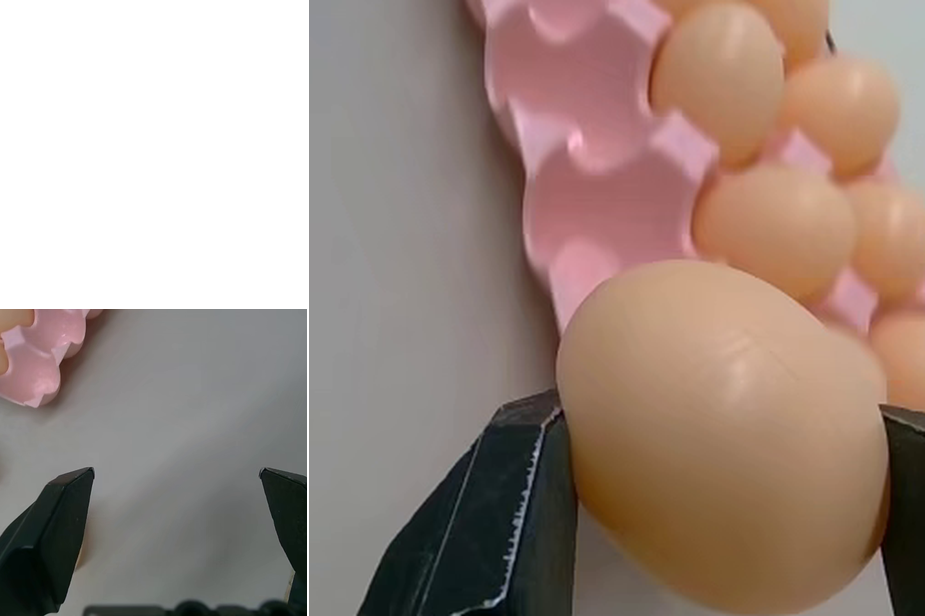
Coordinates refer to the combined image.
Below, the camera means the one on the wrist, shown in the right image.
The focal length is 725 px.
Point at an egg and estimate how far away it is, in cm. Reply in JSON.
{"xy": [724, 432], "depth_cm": 8.2}
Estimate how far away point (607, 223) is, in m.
0.176
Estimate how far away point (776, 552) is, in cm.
8.2
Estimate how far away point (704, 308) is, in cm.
9.0
